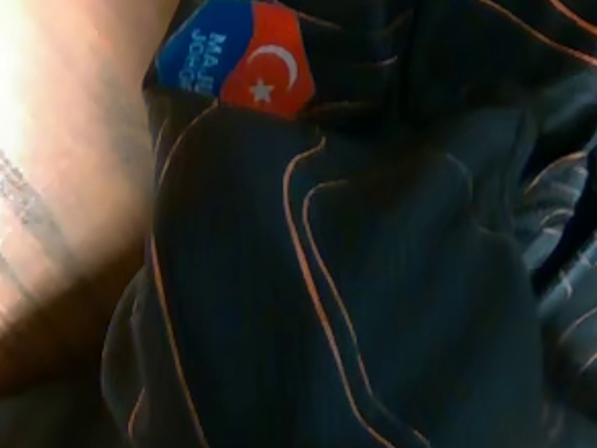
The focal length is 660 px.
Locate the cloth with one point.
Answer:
[341, 312]

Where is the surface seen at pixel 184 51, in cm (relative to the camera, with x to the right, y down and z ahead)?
(-2.7, -4.1, 15.4)

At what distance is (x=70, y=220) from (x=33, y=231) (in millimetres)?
10

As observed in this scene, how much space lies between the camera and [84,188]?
0.573ft

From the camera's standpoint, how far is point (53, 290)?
18.4cm

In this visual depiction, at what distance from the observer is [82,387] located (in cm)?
19.5

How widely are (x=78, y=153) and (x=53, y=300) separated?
1.78 inches

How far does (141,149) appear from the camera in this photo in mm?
176

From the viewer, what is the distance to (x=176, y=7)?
16.3 cm

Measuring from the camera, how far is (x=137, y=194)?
18.1 cm

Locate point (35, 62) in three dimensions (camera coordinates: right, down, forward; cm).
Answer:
(-6.5, -4.0, 15.6)

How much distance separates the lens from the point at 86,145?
0.17 meters

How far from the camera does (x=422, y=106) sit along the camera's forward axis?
0.18m

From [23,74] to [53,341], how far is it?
80 millimetres

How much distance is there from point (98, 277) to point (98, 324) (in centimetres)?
1.6
